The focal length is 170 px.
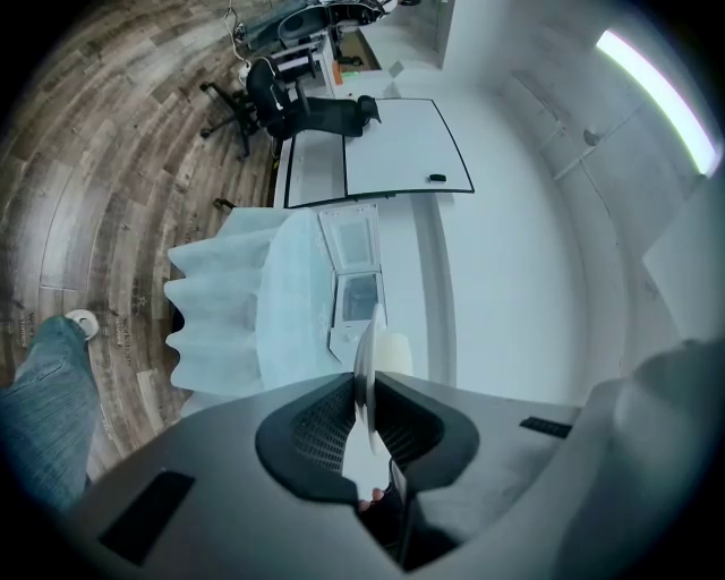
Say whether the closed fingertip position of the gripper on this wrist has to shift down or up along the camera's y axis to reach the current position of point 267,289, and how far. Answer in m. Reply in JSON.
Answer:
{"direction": "up", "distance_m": 0.055}

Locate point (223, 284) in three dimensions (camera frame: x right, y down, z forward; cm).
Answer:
(-28.8, -1.1, 30.0)

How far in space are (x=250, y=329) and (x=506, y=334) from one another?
1476 mm

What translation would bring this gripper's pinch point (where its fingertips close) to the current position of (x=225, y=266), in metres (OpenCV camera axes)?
(-0.305, -0.105, 0.205)

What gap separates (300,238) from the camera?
52.5 cm

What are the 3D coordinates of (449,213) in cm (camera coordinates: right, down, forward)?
(64.0, -56.6, 112.0)

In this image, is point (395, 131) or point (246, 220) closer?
point (246, 220)

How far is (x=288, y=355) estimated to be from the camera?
392mm

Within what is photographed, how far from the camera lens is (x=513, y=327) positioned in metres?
1.00

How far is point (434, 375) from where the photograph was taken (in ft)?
3.88

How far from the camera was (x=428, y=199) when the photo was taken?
1.27 metres

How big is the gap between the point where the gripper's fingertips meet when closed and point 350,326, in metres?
0.63

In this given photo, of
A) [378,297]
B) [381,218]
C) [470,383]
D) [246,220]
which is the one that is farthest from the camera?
[381,218]

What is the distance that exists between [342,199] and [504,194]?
1.36 meters

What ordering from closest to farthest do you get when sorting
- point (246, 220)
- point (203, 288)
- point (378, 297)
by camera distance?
point (203, 288), point (246, 220), point (378, 297)

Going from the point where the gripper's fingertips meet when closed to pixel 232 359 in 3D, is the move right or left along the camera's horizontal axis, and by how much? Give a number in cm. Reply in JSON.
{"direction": "left", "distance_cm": 25.7}

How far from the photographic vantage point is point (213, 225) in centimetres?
86.9

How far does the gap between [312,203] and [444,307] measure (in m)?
1.24

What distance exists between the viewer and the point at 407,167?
40.09 inches

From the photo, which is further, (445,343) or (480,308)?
(445,343)

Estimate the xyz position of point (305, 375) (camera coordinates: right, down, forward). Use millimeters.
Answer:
(-170, 255, 465)

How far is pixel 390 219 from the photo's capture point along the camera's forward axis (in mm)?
1301

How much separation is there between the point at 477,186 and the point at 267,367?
1.72 meters

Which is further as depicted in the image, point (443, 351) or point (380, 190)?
point (443, 351)

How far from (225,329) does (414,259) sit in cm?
122.7

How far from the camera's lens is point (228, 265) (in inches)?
12.47

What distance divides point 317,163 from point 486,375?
92.52 inches
